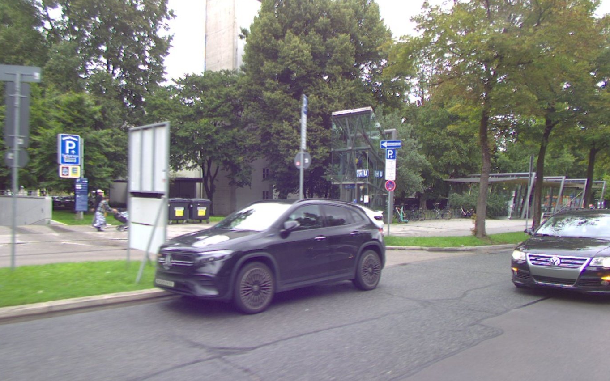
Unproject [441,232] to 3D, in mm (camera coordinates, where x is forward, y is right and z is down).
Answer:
(21050, 6224, 1883)

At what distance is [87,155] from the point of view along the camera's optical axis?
23795 mm

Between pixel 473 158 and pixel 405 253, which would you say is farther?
pixel 473 158

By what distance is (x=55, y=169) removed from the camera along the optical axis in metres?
23.1

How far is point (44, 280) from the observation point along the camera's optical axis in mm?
7248

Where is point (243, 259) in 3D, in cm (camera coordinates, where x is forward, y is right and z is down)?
(647, -92, 98)

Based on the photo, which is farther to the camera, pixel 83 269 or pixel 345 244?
pixel 83 269

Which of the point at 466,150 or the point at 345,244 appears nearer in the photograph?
the point at 345,244

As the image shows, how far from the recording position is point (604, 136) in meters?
26.7

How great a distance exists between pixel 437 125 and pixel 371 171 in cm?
2117

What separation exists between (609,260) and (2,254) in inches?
547

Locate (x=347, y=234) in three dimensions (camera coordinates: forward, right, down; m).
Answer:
(7.70, 0.70, 0.73)

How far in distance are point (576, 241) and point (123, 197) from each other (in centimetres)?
6251

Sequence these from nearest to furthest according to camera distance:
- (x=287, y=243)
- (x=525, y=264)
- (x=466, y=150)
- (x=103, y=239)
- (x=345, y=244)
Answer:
(x=287, y=243), (x=345, y=244), (x=525, y=264), (x=103, y=239), (x=466, y=150)

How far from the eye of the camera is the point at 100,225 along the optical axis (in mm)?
18265

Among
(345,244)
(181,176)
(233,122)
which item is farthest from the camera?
(181,176)

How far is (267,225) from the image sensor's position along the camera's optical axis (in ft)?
22.0

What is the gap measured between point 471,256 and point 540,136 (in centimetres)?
1115

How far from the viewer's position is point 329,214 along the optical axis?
770 cm

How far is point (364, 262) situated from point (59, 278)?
5.42m

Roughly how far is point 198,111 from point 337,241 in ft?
101

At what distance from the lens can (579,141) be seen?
2970 cm

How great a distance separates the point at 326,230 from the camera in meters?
7.37
